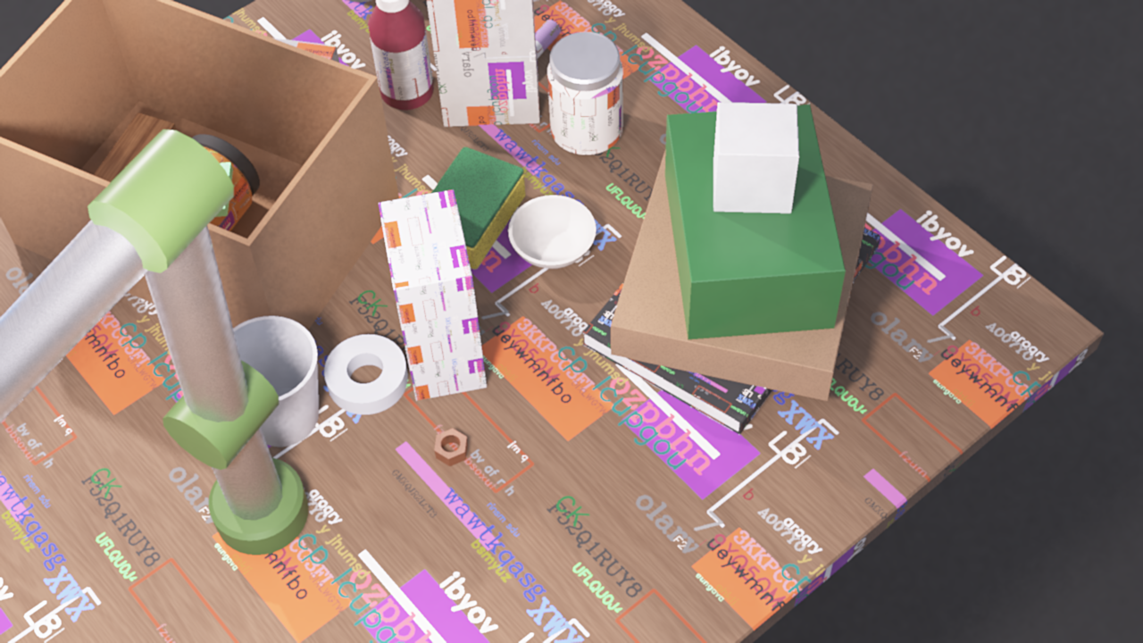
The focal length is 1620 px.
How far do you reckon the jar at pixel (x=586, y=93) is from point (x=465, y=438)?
About 34 centimetres apart.
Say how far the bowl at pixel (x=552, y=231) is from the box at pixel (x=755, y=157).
They're about 29 centimetres apart.
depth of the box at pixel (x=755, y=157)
Depth: 126 centimetres.
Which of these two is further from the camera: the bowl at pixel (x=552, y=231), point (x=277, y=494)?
The bowl at pixel (x=552, y=231) is the more distant one.
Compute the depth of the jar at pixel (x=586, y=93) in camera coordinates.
That's 148 centimetres.
